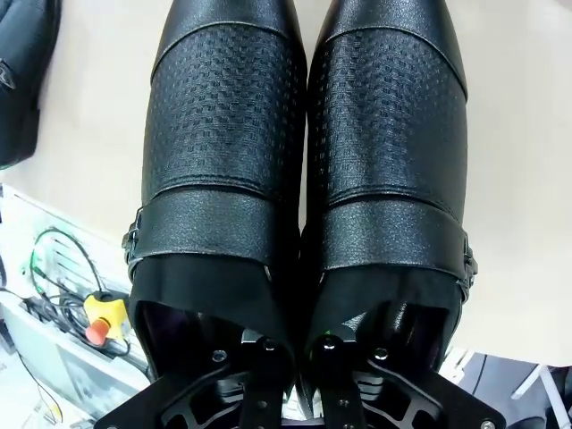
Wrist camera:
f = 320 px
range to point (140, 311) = 4in.
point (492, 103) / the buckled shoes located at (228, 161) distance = 8in.
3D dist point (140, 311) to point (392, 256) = 3in.
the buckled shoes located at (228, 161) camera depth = 4in.
